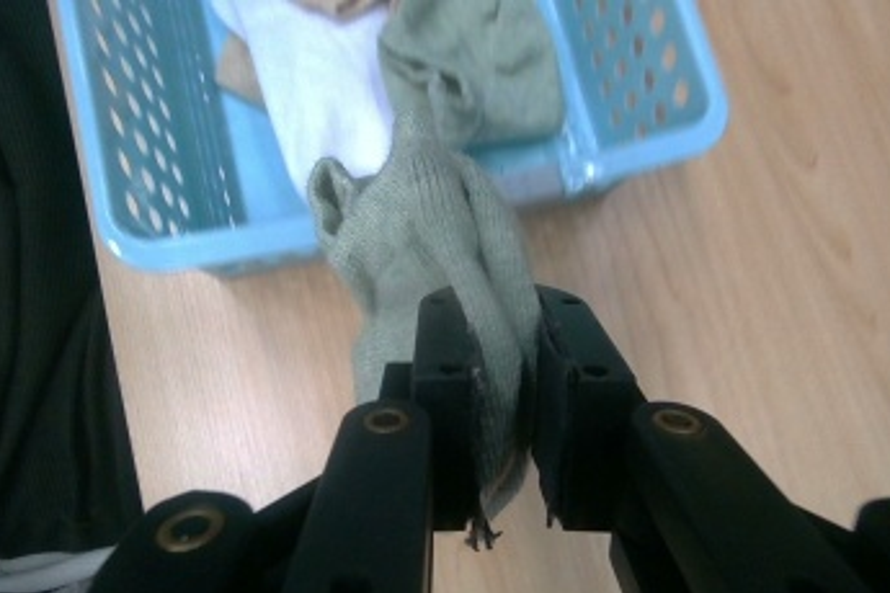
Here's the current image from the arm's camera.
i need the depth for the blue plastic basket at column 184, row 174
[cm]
approx. 24.0 cm
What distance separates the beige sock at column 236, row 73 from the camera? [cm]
approx. 25.4 cm
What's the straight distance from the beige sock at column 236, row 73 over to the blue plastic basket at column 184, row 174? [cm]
approx. 5.4 cm
